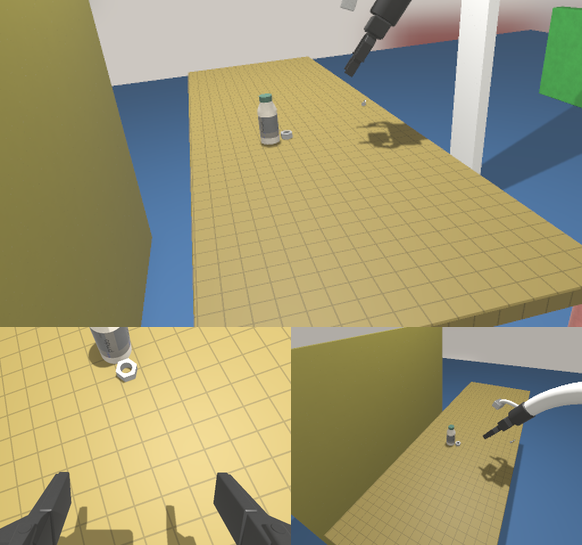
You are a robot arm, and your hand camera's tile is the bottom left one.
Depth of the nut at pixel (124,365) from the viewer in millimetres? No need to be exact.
~311mm

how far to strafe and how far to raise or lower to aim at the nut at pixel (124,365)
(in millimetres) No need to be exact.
11mm left; 52mm up

